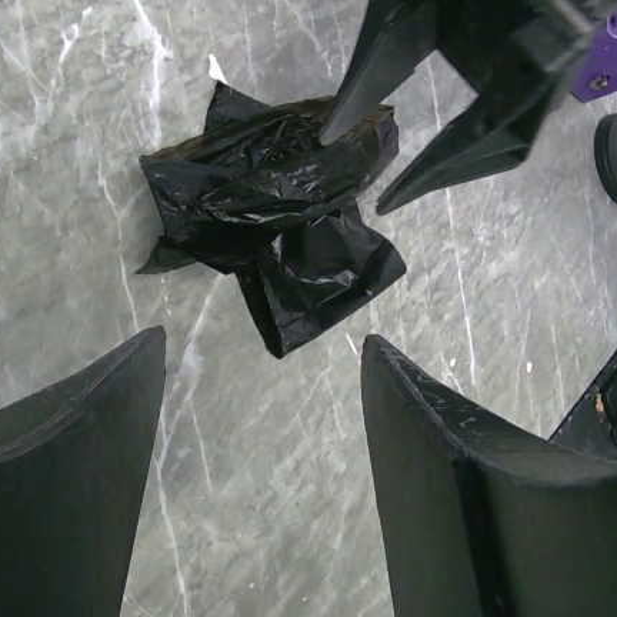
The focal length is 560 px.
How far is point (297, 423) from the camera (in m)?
0.380
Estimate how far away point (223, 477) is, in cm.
34.7
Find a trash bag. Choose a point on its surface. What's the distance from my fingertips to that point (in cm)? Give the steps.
Where the fingertips would meet: pixel (262, 344), depth ≈ 14.9 cm
Trash bag: pixel (253, 199), depth ≈ 30.7 cm
Forward = object depth - fingertip depth = 30.7 - 14.9 = 15.8 cm
Right of the fingertips ≈ -1.1 cm
Down from the fingertips ≈ -6.1 cm
Total distance = √(forward² + right² + down²) = √(15.8² + (-1.1)² + (-6.1)²) = 17.0 cm
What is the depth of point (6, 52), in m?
0.301
